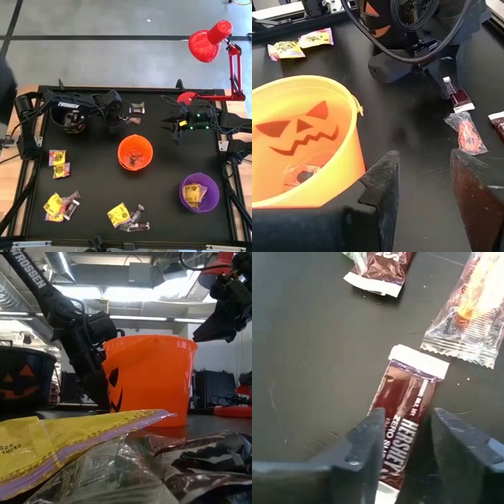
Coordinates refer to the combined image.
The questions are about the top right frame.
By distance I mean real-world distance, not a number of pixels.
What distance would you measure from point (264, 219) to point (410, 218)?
0.238 meters

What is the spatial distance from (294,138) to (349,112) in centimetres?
10.6

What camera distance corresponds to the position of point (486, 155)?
27.8 cm

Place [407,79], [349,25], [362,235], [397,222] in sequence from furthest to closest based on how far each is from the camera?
[349,25], [407,79], [397,222], [362,235]

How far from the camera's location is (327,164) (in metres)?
0.177

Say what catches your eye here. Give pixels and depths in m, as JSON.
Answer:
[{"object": "orange cup", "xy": [277, 148], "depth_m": 0.299}]

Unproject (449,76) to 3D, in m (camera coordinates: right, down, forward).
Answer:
(0.111, -0.076, 0.340)

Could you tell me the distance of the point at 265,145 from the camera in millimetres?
286

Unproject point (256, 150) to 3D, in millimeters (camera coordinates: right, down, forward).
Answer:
(-139, 28, 277)

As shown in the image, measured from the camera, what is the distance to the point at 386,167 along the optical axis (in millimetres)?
84

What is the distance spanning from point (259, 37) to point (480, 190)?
64.8 cm

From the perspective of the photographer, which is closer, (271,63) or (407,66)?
(407,66)

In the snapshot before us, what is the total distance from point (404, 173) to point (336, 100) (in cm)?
12.2

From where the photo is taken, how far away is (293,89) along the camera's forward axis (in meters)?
0.267

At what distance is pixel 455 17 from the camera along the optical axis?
244 mm

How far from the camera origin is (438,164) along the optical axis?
284mm

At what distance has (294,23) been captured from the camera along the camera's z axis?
57.2 cm

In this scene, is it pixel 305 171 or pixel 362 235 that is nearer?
pixel 362 235
